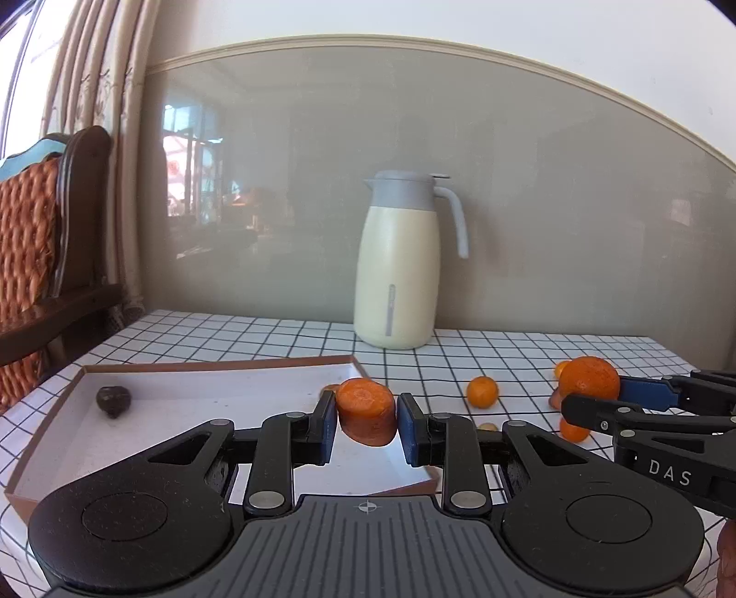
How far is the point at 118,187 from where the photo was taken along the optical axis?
1.774 feet

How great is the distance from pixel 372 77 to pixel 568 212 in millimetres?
468

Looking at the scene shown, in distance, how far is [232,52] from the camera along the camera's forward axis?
1.665 ft

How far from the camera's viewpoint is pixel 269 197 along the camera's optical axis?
1.983 ft

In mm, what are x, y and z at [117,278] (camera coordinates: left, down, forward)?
(535, -85, 595)

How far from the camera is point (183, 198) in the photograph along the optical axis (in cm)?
60.3

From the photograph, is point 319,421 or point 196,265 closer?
point 319,421

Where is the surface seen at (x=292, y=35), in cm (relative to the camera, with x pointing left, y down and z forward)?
(15.1, -57.2, 51.1)

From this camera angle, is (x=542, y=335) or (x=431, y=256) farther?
(x=542, y=335)

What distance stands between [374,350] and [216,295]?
1.180 ft

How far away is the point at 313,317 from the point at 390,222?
0.27 meters

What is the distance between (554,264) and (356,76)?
538 millimetres

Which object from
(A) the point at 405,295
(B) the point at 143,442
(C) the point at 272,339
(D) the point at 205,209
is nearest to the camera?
(B) the point at 143,442

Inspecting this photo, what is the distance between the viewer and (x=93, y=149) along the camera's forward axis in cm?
45.7

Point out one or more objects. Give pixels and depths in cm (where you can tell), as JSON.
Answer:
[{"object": "brown-walled white tray", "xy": [198, 405], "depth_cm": 34.0}, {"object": "grey lid", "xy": [403, 192], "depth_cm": 47.3}, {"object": "dark fruit", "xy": [113, 399], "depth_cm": 28.2}, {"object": "wicker chair", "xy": [32, 258]}, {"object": "carrot chunk", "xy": [366, 416], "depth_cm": 13.2}]

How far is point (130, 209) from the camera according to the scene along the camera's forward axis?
0.57 meters

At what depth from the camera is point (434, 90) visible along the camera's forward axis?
535 mm

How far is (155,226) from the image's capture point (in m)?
0.62
